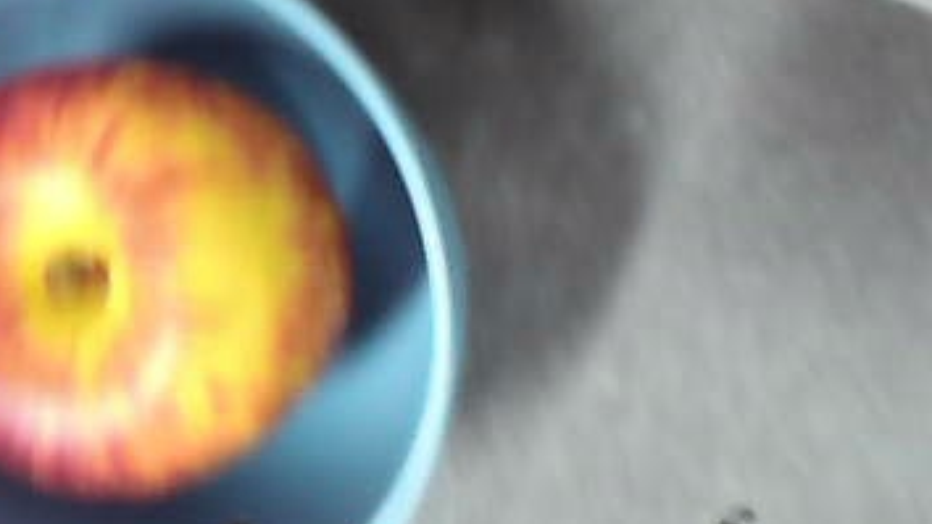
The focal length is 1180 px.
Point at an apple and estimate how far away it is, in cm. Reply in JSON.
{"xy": [122, 269], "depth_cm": 18.8}
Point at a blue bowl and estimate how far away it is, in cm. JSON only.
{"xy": [327, 493], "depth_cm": 22.5}
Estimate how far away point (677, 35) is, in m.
0.222
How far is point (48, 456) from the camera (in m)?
0.198
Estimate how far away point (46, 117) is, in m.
0.192
